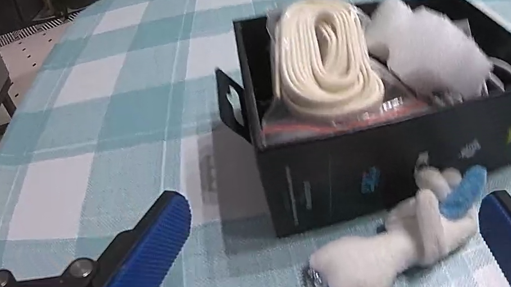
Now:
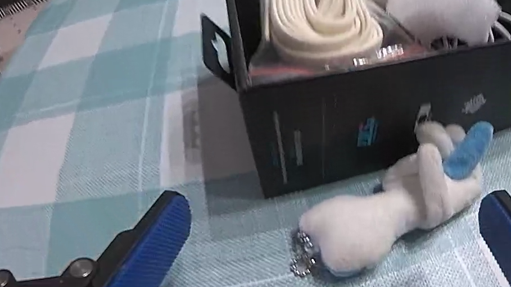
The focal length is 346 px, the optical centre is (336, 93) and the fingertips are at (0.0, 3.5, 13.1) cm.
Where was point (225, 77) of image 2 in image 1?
[240, 130]
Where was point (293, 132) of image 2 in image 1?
[303, 181]
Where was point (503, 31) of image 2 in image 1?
[497, 82]
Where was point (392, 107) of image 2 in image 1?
[392, 156]
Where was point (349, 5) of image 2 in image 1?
[353, 63]
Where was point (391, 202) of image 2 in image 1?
[393, 242]
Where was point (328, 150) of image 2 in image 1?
[335, 196]
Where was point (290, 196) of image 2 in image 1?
[301, 236]
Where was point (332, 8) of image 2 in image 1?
[337, 66]
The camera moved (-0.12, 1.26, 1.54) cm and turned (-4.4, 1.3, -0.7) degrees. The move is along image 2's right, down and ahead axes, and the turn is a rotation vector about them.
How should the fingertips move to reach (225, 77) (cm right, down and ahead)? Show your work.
In image 1: (240, 130)
Lens distortion: too large to triangulate
Depth by eye ≈ 15.4 cm
Right of the camera ≈ -5.1 cm
Down from the camera ≈ -0.7 cm
Offset = (right, down, depth) − fingertips = (-5.1, -0.7, 15.4) − (0.0, 3.5, 13.1) = (-5.1, -4.2, 2.3) cm
Between the fingers? no
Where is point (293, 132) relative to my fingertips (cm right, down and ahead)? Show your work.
In image 1: (303, 181)
Lens distortion: too large to triangulate
Depth by eye ≈ 13.6 cm
Right of the camera = (x − centre x) × depth / focal length = (293 − 336) × 13.6 / 346 = -1.7 cm
Down from the camera = (y − centre y) × depth / focal length = (132 − 93) × 13.6 / 346 = 1.5 cm
Offset = (right, down, depth) − fingertips = (-1.7, 1.5, 13.6) − (0.0, 3.5, 13.1) = (-1.7, -2.0, 0.5) cm
Between the fingers? maybe
